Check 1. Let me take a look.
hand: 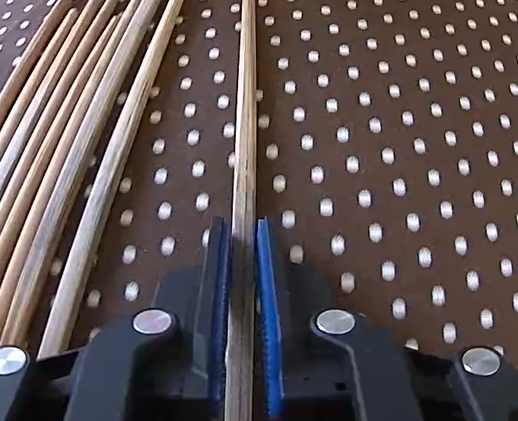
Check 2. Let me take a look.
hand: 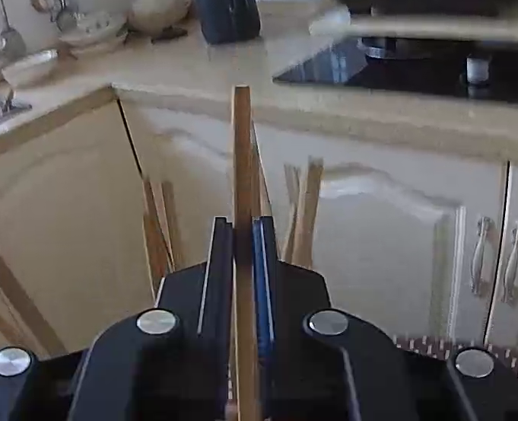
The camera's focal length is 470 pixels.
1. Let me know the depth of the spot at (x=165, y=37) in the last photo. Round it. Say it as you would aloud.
fifty inches
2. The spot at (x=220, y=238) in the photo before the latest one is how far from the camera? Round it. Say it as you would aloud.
five inches
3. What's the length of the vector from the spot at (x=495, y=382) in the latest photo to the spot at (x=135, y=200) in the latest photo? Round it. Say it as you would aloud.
forty-three inches
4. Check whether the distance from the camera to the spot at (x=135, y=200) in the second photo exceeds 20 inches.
yes
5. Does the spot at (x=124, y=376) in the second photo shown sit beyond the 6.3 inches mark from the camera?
no
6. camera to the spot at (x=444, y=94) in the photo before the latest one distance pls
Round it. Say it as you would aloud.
six inches
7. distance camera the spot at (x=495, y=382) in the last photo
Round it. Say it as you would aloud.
three inches
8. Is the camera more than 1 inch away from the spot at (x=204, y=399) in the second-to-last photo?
yes
